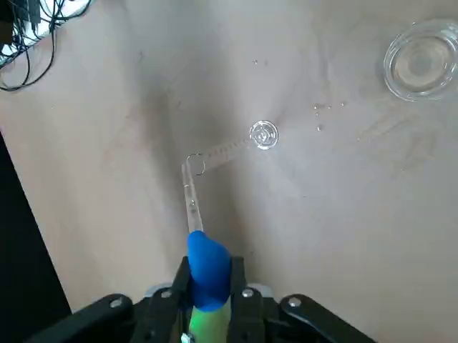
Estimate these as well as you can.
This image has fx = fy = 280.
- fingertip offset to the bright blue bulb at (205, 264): 0cm left / 1cm up / 2cm back
